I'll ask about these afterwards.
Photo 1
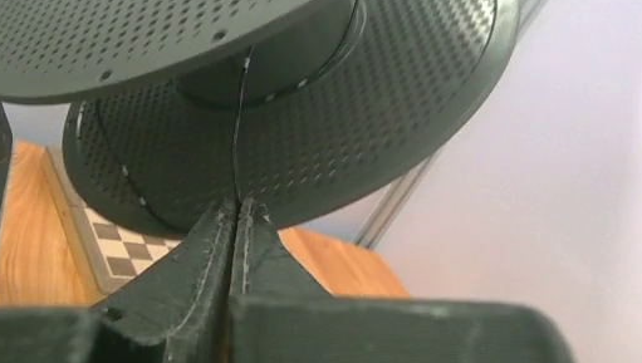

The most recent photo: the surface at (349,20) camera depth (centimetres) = 20.5
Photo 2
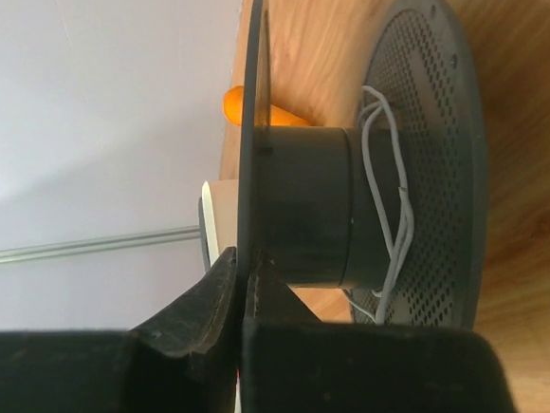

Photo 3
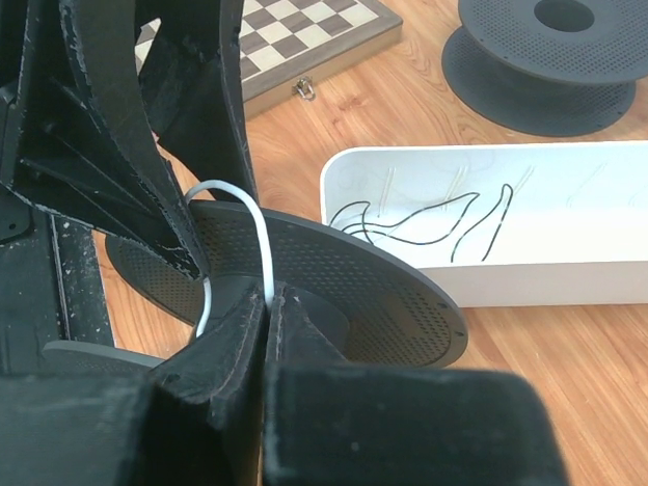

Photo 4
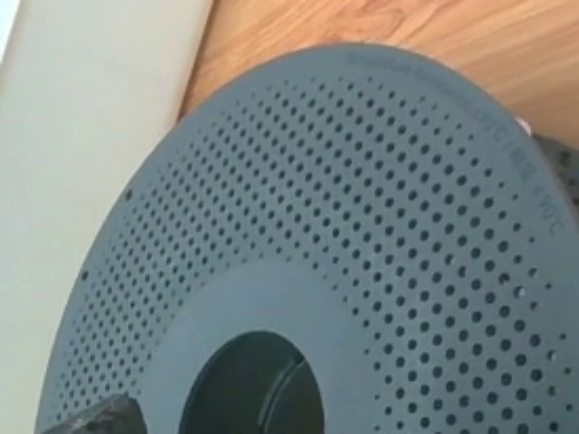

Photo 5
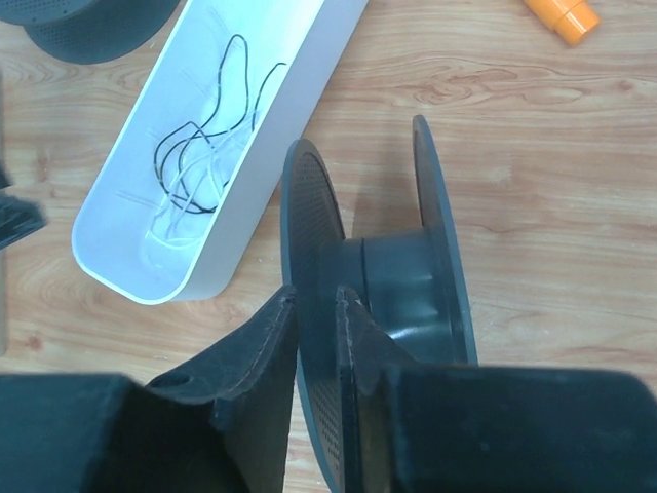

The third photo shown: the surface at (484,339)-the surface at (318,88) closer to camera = surface at (484,339)
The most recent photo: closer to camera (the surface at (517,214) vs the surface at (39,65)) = surface at (517,214)
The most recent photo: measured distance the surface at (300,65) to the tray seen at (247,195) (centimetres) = 10.1
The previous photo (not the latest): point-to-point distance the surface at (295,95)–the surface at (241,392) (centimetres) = 7.5
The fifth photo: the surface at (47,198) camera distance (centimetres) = 42.3
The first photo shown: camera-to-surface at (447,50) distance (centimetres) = 18.4
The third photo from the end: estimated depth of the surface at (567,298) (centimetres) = 35.0
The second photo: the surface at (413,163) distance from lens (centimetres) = 16.8
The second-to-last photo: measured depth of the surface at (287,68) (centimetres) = 23.2
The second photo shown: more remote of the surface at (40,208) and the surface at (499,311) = surface at (40,208)
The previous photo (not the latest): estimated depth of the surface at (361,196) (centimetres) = 20.1
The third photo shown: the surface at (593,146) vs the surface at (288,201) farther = surface at (288,201)
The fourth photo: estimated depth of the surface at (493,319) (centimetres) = 16.6
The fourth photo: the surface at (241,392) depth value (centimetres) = 22.8
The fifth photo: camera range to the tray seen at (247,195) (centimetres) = 32.9
